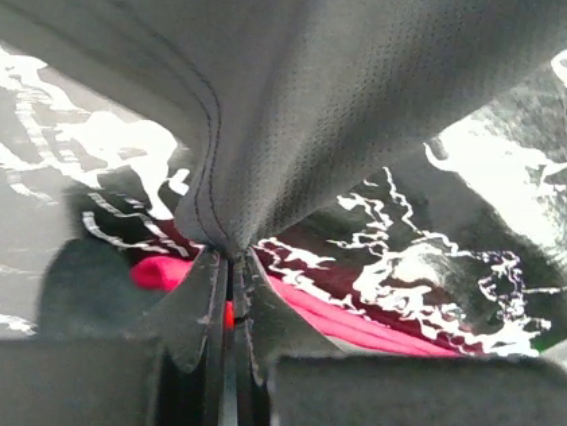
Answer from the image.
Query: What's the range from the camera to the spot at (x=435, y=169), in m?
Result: About 0.224 m.
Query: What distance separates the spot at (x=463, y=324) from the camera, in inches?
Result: Approximately 12.2 in.
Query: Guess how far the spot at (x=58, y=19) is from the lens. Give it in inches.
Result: The camera is 6.1 in from the spot at (x=58, y=19).
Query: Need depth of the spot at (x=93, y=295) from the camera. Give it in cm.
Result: About 19.4 cm from the camera.
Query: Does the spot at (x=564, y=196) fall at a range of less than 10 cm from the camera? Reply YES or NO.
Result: NO
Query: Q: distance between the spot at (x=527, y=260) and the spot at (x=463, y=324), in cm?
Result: Close to 5.5 cm.
